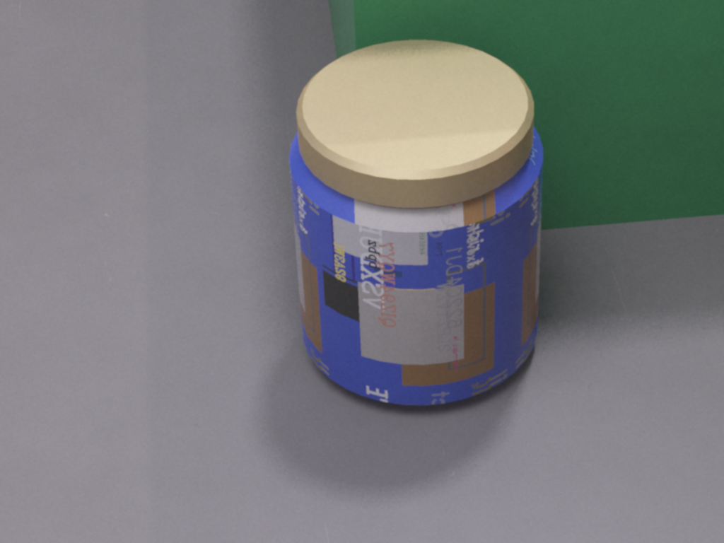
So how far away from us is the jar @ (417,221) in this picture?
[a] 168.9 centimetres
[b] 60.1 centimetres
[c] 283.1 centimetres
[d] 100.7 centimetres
[b] 60.1 centimetres
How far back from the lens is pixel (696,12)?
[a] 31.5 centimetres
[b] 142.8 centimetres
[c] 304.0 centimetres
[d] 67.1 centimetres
[d] 67.1 centimetres
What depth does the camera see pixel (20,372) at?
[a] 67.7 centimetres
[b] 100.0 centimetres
[a] 67.7 centimetres
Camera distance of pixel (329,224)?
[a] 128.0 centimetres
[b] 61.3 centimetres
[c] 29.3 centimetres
[b] 61.3 centimetres
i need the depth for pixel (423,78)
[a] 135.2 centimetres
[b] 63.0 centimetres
[b] 63.0 centimetres
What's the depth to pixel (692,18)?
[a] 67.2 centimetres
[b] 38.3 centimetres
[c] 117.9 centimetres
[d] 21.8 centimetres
[a] 67.2 centimetres
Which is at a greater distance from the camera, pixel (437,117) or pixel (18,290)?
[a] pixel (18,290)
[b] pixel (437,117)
[a] pixel (18,290)
